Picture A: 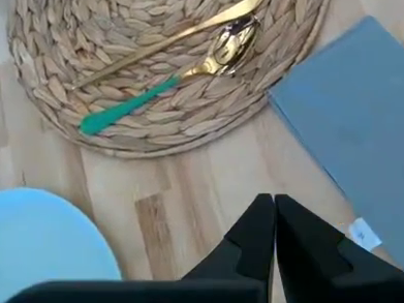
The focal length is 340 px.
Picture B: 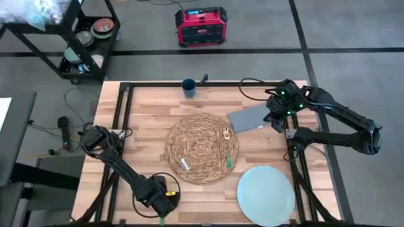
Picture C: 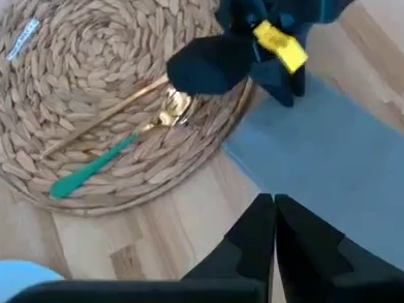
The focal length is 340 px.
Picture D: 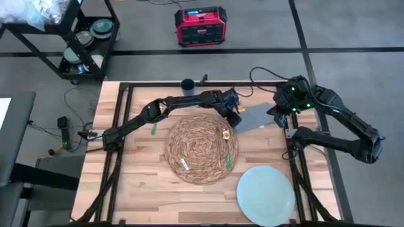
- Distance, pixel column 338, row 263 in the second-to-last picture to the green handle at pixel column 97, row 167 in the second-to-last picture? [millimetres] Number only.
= 335
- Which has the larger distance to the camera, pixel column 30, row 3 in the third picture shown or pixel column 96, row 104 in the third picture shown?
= pixel column 30, row 3 in the third picture shown
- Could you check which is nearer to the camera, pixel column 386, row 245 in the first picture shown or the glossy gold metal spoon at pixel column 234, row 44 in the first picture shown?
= pixel column 386, row 245 in the first picture shown
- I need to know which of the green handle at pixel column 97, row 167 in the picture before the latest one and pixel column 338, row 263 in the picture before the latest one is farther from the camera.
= green handle at pixel column 97, row 167 in the picture before the latest one
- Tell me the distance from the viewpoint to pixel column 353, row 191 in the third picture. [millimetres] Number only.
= 278
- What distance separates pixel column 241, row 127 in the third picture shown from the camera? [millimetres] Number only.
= 331
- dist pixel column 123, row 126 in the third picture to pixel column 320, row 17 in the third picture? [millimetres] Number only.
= 232
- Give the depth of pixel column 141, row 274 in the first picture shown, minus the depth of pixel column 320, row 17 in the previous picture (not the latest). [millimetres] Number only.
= 96
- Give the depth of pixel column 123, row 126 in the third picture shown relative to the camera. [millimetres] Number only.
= 373
